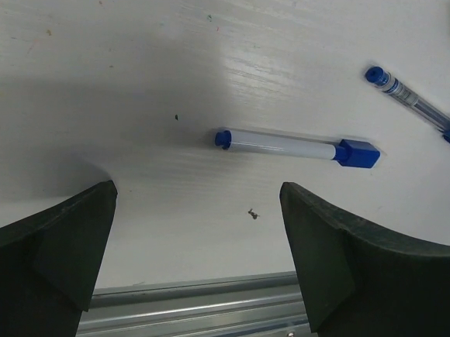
**Does the blue cap located at (358, 154) fit in 3.3 cm of space side to side? True or false?**
True.

**Tell me how far into the scene the blue cap located at (358, 154) sits, measured from the camera.**
18 cm.

